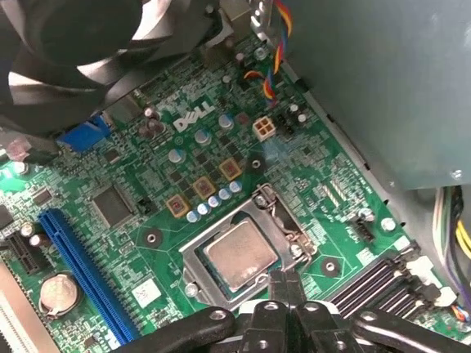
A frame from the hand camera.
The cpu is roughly 3.3 centimeters across.
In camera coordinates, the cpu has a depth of 18.5 centimeters.
